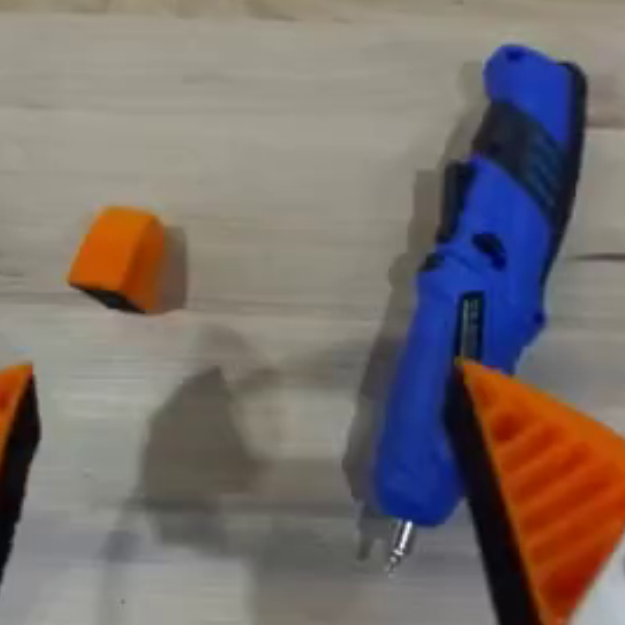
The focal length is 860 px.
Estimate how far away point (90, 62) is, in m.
0.397
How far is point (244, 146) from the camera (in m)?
0.392
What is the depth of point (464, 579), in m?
0.376
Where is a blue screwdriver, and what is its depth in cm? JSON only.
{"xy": [509, 188], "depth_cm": 34.9}
